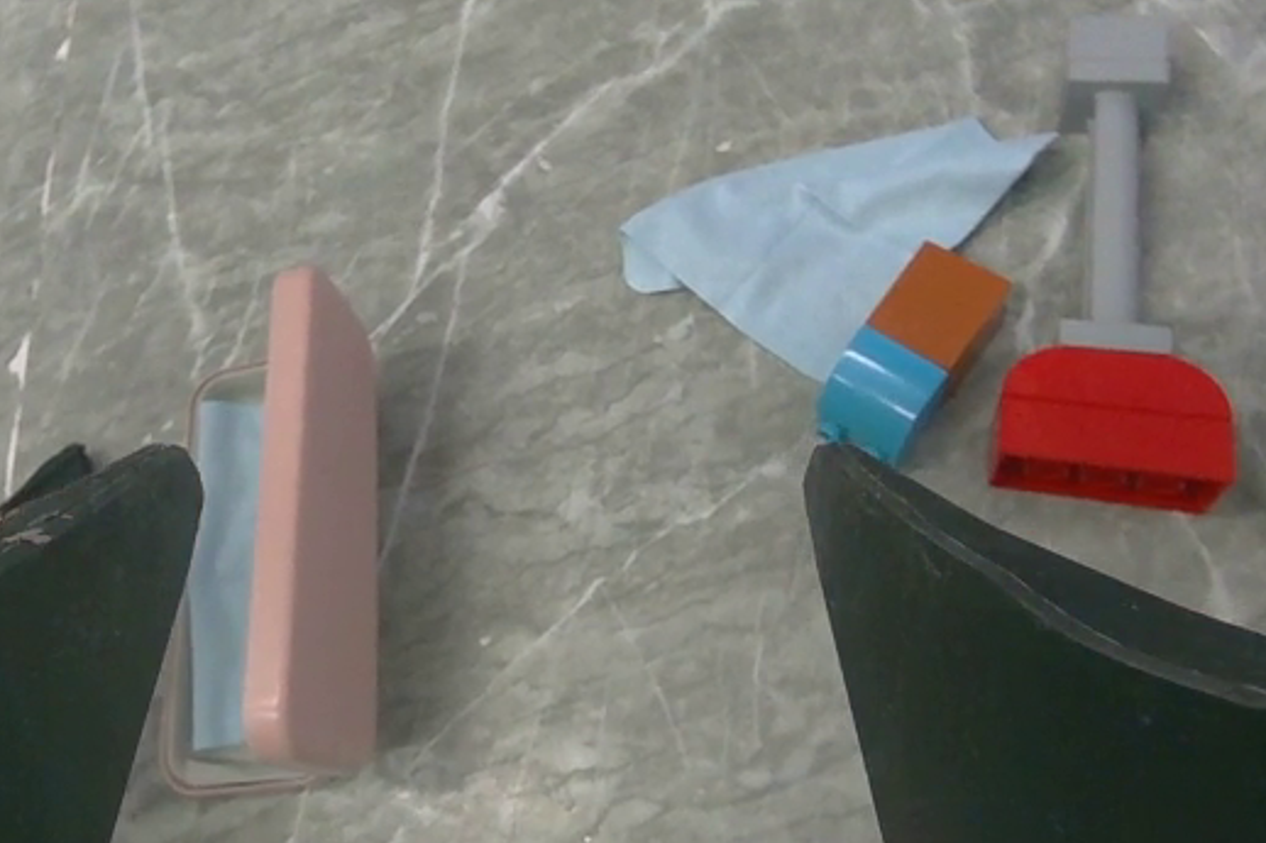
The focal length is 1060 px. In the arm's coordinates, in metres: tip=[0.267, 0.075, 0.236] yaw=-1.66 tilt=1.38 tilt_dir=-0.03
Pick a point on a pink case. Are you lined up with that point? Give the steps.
Pink case: pixel (309, 707)
Spot straight below the gripper: (725, 714)
Gap right in the picture ≈ -0.111 m
Gap up in the picture ≈ -0.004 m
Picture right, in the arm's axes = (cos(yaw), sin(yaw)) = (cos(-1.66), sin(-1.66)) = (-0.089, -0.996)
Picture up, in the arm's axes = (-sin(yaw), cos(yaw)) = (0.996, -0.089)
Move = gap right · picture right + gap up · picture up = -0.111 · (-0.089, -0.996) + (-0.004) · (0.996, -0.089) = (0.006, 0.111) m
New position = tip + move = (0.267, 0.075) + (0.006, 0.111) = (0.273, 0.186) m
Length of the move = √(0.006² + 0.111²) = 0.111 m
Lined up (within 0.02 m)? 0.111 ≥ 0.02, so no
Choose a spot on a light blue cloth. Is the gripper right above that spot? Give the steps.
Light blue cloth: pixel (228, 443)
Spot straight below the gripper: (725, 714)
Gap right in the picture ≈ -0.188 m
Gap up in the picture ≈ 0.109 m
Picture right, in the arm's axes = (cos(yaw), sin(yaw)) = (cos(-1.66), sin(-1.66)) = (-0.089, -0.996)
Picture up, in the arm's axes = (-sin(yaw), cos(yaw)) = (0.996, -0.089)
Move = gap right · picture right + gap up · picture up = -0.188 · (-0.089, -0.996) + 0.109 · (0.996, -0.089) = (0.125, 0.178) m
New position = tip + move = (0.267, 0.075) + (0.125, 0.178) = (0.392, 0.253) m
Length of the move = √(0.125² + 0.178²) = 0.218 m
Lined up (within 0.02 m)? 0.218 ≥ 0.02, so no
